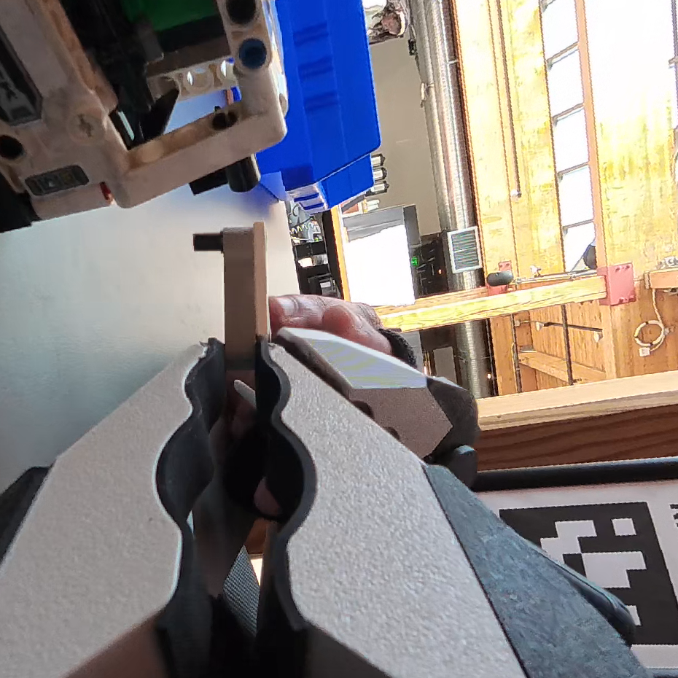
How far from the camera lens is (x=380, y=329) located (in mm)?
271

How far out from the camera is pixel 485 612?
0.072 meters

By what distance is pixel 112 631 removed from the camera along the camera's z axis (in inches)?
2.42

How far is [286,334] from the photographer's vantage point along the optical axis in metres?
0.158

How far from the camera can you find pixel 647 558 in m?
0.652

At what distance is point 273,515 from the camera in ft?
0.769
